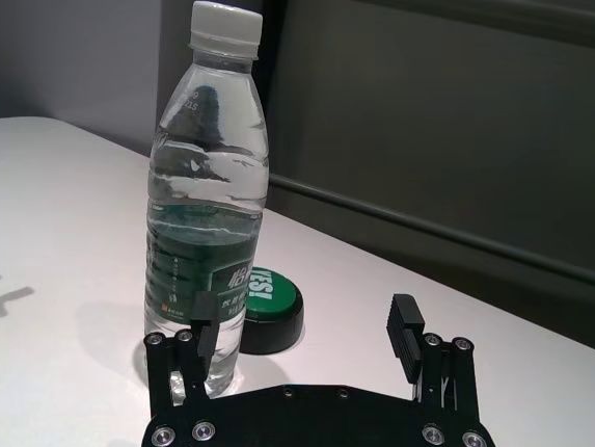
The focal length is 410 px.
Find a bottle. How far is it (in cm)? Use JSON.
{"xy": [209, 155], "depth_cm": 16.9}
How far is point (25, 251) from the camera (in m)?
0.344
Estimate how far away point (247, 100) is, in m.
0.170
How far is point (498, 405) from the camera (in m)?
0.292
